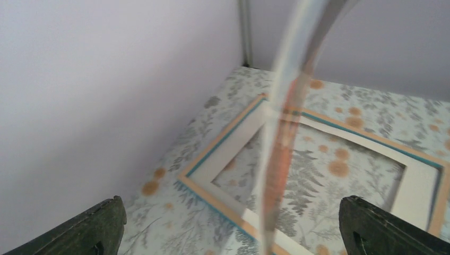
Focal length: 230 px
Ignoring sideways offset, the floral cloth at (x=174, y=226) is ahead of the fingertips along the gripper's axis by 25.0 cm.
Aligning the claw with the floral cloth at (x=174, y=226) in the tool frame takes 10.6 cm to the left and 29.2 cm down.
